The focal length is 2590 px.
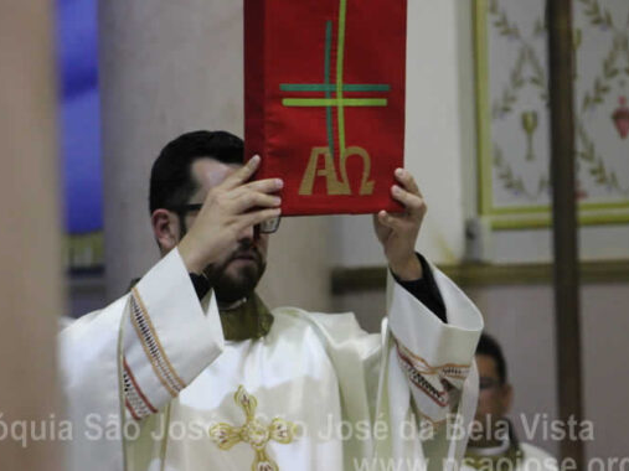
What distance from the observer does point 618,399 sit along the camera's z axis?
9.68 metres

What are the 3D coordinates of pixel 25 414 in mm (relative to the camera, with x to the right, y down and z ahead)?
(-250, 155, 2232)

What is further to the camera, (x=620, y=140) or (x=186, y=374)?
(x=620, y=140)

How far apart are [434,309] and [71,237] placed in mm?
6507

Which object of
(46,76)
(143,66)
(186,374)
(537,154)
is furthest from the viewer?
(537,154)

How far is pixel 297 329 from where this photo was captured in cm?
628

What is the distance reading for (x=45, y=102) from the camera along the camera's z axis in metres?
2.22

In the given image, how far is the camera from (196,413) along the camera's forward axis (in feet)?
19.3

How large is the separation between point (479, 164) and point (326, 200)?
4.77m

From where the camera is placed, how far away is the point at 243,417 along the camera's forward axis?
19.4ft

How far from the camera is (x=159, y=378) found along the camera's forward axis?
5332 mm

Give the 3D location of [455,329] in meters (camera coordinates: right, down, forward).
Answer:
(0.31, 0.20, 5.63)

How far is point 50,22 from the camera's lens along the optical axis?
7.42ft

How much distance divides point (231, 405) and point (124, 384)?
1.88 feet

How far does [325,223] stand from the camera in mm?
9598

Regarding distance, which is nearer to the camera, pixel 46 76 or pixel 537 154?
pixel 46 76

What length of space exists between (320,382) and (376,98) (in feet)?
2.82

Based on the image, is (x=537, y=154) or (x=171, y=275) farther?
(x=537, y=154)

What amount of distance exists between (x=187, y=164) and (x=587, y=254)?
13.3 ft

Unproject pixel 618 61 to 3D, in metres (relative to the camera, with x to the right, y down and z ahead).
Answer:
(1.18, -0.68, 10.03)

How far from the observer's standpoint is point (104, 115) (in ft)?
28.7

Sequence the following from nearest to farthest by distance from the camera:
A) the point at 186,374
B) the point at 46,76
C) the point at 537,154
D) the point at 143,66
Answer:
the point at 46,76
the point at 186,374
the point at 143,66
the point at 537,154

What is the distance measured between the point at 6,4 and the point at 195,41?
6321 millimetres
